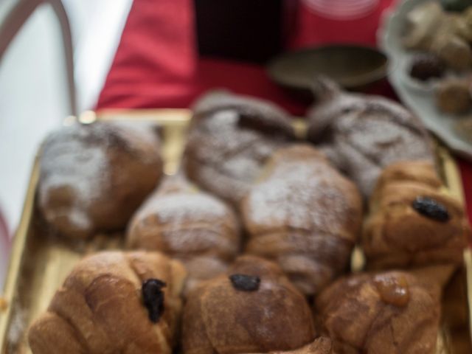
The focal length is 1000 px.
the pastry located at (x=303, y=217) grasp width: 8.1 cm
depth order the bread roll located at (x=364, y=132) vs the metal bowl - farther: the metal bowl
the metal bowl length estimate: 10.7 cm
the pastry located at (x=303, y=217) camera distance: 68.9 cm
distance the metal bowl located at (x=330, y=66) to the bread roll located at (x=364, y=132): 15.1 cm
